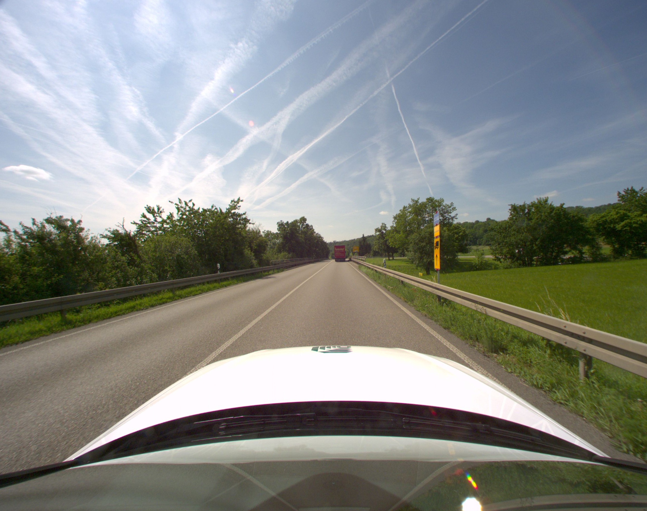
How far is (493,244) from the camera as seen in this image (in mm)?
37925

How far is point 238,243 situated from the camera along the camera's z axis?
2245cm

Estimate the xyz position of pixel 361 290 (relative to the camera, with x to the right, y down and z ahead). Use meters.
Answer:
(1.43, 1.54, 10.30)

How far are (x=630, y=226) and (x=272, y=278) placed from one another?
4754cm

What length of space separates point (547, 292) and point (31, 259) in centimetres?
2404

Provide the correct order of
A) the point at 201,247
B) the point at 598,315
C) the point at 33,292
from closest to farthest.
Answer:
1. the point at 33,292
2. the point at 598,315
3. the point at 201,247

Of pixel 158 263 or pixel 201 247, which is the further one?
pixel 201 247

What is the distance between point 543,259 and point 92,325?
46.5 meters

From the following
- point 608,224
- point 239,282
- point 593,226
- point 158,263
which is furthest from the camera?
point 608,224

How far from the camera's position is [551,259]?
34.8m

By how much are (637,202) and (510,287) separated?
34.9 metres

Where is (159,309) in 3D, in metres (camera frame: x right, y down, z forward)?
(-5.41, 1.75, 7.77)

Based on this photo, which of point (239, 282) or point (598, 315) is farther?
point (239, 282)

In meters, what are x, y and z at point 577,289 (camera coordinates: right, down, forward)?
(15.24, 2.15, 14.75)

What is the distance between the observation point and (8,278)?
7100mm

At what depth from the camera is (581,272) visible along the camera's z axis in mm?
22606

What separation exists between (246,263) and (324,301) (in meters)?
16.5

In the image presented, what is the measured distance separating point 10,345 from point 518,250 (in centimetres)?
4459

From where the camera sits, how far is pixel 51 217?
31.8 ft

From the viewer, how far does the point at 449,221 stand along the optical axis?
62.0 metres

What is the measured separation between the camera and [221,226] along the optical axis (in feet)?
61.8

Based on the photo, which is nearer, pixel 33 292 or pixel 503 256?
pixel 33 292

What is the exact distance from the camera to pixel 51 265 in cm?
826
